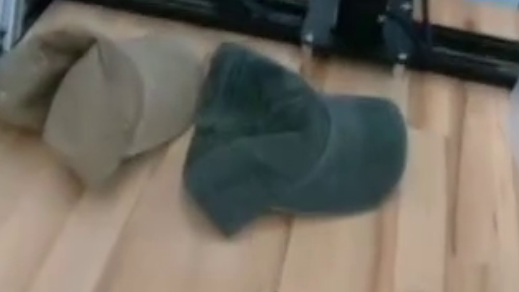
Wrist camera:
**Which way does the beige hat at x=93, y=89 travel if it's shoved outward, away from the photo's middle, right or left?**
left

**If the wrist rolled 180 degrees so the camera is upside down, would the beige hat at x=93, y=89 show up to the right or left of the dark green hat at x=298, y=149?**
right

